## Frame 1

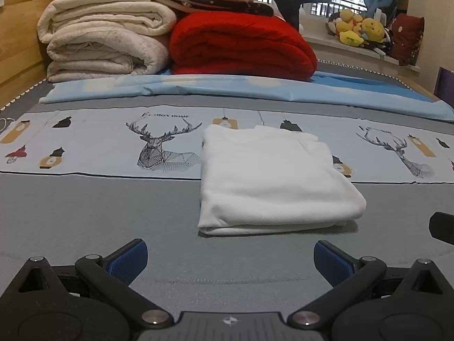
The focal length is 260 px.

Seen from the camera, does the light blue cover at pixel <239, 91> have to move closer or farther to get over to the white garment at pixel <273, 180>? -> Closer.
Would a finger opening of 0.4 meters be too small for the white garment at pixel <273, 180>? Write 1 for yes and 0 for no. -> 0
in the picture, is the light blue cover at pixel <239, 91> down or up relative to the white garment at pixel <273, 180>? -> Up.
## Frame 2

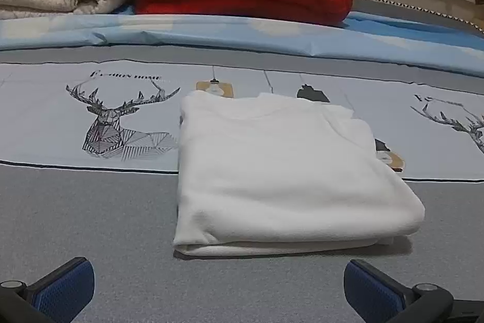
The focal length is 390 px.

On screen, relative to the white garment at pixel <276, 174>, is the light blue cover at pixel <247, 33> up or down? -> Up.
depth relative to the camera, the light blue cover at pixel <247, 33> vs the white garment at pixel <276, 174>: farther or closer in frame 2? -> Farther.
